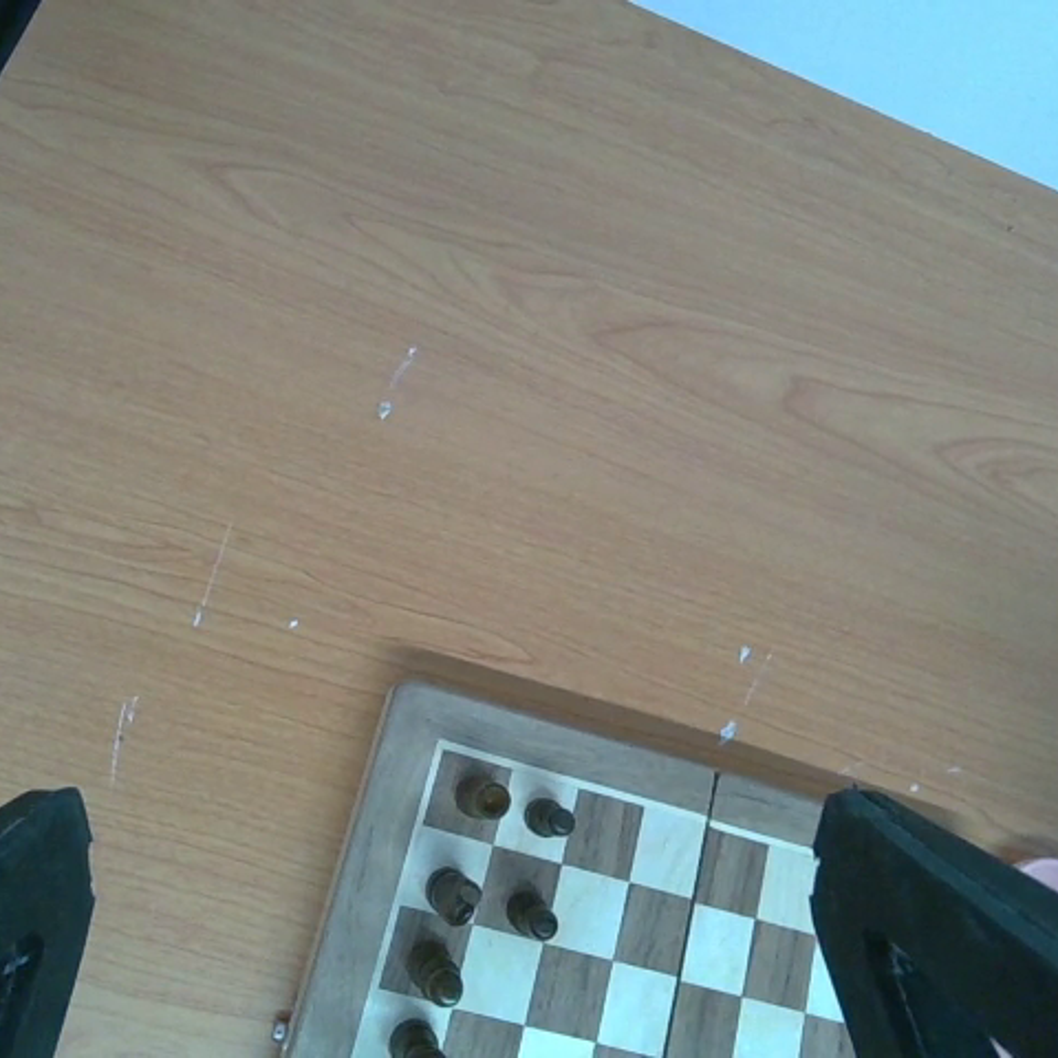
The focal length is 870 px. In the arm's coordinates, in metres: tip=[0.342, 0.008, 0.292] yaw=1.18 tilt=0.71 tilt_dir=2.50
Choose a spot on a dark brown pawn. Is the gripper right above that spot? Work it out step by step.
Dark brown pawn: at (547, 816)
Going straight down, the gripper lands at: (315, 778)
Gap right in the image ≈ 0.088 m
Gap up in the image ≈ -0.014 m
Image right, in the arm's axes = (cos(yaw), sin(yaw)) = (cos(1.18), sin(1.18)) = (0.381, 0.925)
Image up, in the arm's axes = (-sin(yaw), cos(yaw)) = (-0.925, 0.381)
Move = gap right × image right + gap up × image up = 0.088 × (0.381, 0.925) + (-0.014) × (-0.925, 0.381) = (0.046, 0.076) m
New position = tip + move = (0.342, 0.008) + (0.046, 0.076) = (0.388, 0.084) m
Length of the move = √(0.046² + 0.076²) = 0.089 m
Lined up (within 0.02 m)? 0.089 ≥ 0.02, so no
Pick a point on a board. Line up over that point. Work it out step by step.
Board: at (684, 953)
Going straight down, the gripper lands at: (315, 778)
Gap right in the image ≈ 0.149 m
Gap up in the image ≈ -0.068 m
Image right, in the arm's axes = (cos(yaw), sin(yaw)) = (cos(1.18), sin(1.18)) = (0.381, 0.925)
Image up, in the arm's axes = (-sin(yaw), cos(yaw)) = (-0.925, 0.381)
Move = gap right × image right + gap up × image up = 0.149 × (0.381, 0.925) + (-0.068) × (-0.925, 0.381) = (0.120, 0.112) m
New position = tip + move = (0.342, 0.008) + (0.120, 0.112) = (0.462, 0.120) m
Length of the move = √(0.120² + 0.112²) = 0.164 m
Lined up before the move (within 0.02 m)? 0.164 ≥ 0.02, so no
